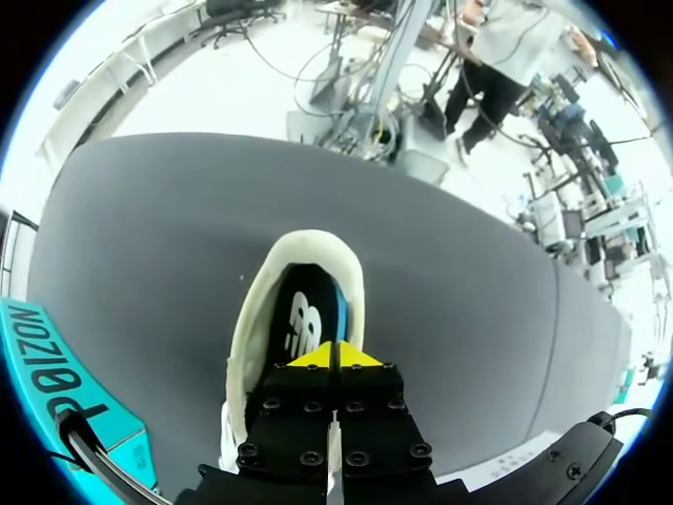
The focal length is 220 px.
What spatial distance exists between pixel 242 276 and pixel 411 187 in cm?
21.9

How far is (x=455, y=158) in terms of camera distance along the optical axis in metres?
1.300

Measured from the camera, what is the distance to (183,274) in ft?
0.630

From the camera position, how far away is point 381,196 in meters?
0.245

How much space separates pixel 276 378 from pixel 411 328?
0.566 feet

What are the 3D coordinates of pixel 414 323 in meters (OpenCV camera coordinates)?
(0.081, 0.068, 0.214)

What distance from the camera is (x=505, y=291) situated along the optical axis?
24.1 cm

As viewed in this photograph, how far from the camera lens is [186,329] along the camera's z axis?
17.9 centimetres

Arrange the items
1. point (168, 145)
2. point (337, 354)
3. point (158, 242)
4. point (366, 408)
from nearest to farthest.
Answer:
1. point (366, 408)
2. point (337, 354)
3. point (158, 242)
4. point (168, 145)

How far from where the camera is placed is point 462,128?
1.354m

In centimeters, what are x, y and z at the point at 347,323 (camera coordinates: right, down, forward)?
(0.6, 3.5, 11.6)

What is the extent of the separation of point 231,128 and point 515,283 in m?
1.552

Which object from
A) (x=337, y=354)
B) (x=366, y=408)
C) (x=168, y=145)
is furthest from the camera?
(x=168, y=145)

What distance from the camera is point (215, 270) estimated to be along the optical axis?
0.198 m

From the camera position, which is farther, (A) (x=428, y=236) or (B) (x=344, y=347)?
(A) (x=428, y=236)

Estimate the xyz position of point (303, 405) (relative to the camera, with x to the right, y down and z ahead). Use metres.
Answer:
(-0.012, 0.052, 0.065)

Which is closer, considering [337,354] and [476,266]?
[337,354]

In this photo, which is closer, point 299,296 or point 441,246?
point 299,296

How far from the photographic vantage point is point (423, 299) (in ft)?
0.726

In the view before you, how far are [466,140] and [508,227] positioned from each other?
1.418 m

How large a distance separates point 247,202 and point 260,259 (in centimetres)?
6.6

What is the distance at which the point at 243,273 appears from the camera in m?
0.203

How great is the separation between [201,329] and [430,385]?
24.7 cm
